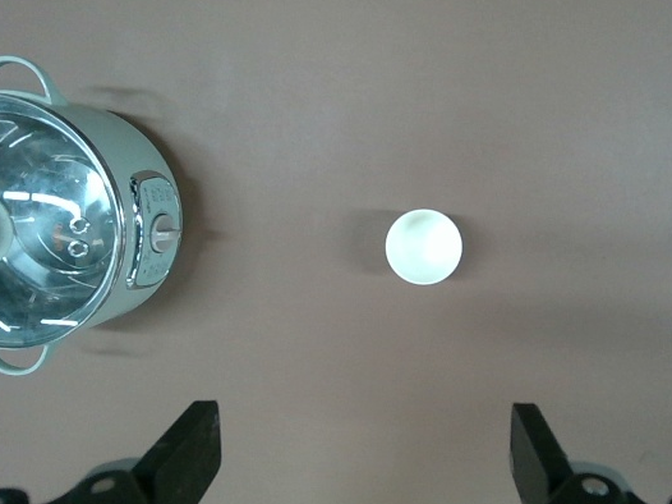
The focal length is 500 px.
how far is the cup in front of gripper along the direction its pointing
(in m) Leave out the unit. 0.373
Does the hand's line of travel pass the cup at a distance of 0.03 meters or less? no
